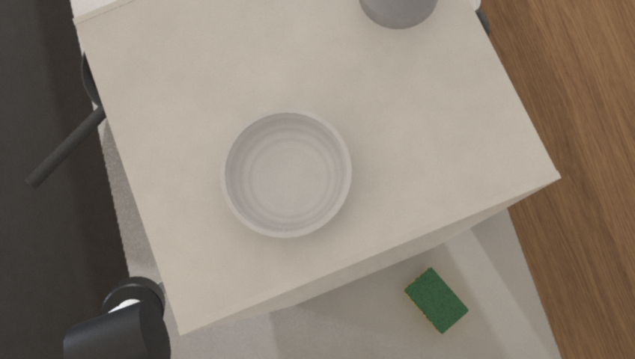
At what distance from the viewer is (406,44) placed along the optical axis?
38.5cm

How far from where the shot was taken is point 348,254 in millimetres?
361

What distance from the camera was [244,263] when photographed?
365mm

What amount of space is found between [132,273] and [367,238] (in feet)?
2.46

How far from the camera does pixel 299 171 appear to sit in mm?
370

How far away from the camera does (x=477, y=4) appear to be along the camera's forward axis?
0.72 metres

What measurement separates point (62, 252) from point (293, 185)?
1246mm

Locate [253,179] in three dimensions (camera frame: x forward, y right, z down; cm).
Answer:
(37.0, -4.2, 0.0)

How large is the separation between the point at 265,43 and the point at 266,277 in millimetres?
162

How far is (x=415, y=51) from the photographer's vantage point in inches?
15.12

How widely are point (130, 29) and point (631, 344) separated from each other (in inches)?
70.00

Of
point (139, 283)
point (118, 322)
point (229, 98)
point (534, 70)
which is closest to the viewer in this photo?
point (229, 98)

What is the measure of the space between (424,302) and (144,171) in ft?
2.14

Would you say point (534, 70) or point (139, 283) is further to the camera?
point (534, 70)

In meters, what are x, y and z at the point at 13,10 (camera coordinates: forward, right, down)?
(1.552, -0.841, -0.466)

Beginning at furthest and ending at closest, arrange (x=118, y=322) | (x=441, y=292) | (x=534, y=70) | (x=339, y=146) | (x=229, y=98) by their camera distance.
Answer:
(x=534, y=70)
(x=441, y=292)
(x=118, y=322)
(x=229, y=98)
(x=339, y=146)

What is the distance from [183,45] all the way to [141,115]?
2.27 inches

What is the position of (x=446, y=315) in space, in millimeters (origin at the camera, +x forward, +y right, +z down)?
(919, 211, 222)

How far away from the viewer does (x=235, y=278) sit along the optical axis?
0.36m

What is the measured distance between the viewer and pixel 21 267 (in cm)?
123.1

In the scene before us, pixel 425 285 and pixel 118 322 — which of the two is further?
pixel 425 285

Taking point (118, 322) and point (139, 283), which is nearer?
point (118, 322)

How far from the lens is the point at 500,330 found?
941 millimetres
